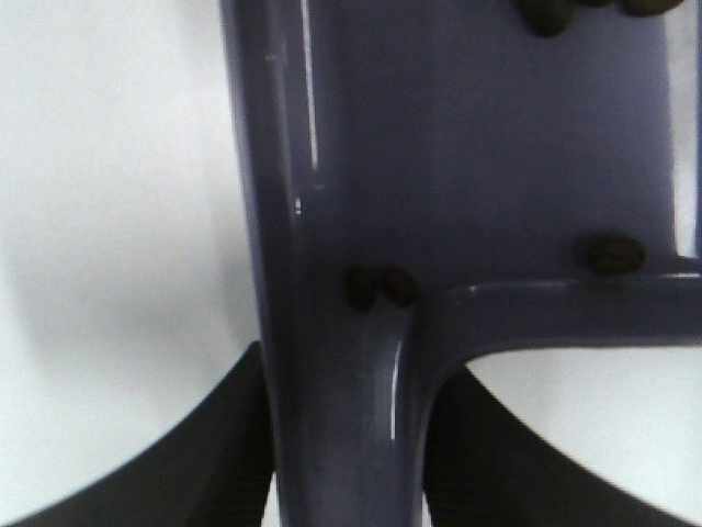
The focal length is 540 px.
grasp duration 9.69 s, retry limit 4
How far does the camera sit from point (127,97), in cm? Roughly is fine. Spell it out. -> ten centimetres
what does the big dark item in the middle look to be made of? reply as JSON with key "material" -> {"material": "plastic"}
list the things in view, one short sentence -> A dark blue-grey tray with a narrow end, several small dark bean-like pieces, black gripper fingers and a pale surface.
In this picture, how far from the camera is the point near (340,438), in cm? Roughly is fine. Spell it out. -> thirteen centimetres
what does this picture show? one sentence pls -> A close-up of a dark tray-like piece with a few small dark oval bits in it, its narrow end between two black gripper fingers over a whitish surface.
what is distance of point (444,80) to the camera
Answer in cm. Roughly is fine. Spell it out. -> eleven centimetres
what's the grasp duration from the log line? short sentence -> The grasp duration is 9.69 s.
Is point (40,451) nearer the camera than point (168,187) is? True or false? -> false
